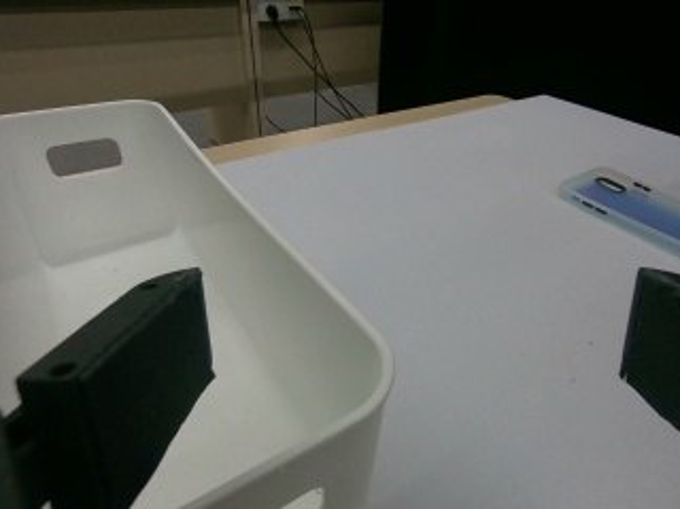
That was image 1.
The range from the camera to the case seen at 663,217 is 14 inches.
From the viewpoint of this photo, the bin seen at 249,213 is 7 inches away.
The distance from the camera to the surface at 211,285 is 12 inches.
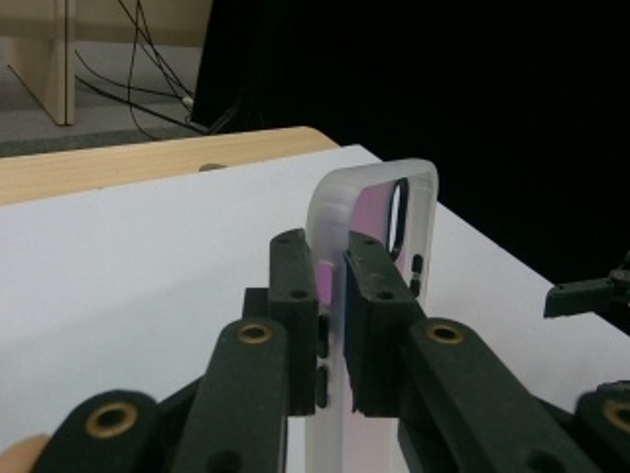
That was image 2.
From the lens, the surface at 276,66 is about 55 inches away.
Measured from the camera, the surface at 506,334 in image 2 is 16 inches away.
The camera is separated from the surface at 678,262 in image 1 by 13 inches.
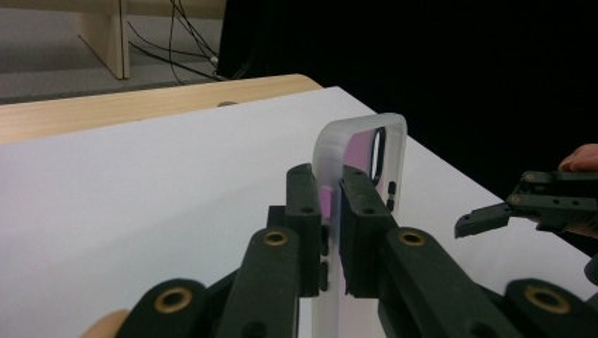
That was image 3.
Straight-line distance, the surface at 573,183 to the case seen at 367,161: 7 inches.
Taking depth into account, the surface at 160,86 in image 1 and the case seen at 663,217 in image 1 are 63 inches apart.
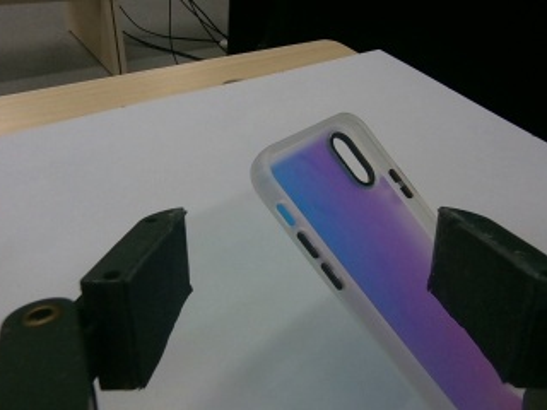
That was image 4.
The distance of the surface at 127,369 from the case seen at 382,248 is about 4 inches.
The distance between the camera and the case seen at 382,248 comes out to 6 inches.
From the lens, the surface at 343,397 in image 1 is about 6 inches away.
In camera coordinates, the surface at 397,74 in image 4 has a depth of 20 inches.
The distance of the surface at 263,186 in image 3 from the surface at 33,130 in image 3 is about 10 inches.
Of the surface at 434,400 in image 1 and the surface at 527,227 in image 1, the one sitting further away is the surface at 527,227 in image 1.
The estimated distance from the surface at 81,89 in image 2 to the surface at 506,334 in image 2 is 79 inches.
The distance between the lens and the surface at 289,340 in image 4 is 9 inches.
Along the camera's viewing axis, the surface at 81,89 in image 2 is 72 inches out.
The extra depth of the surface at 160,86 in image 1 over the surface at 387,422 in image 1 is 54 inches.
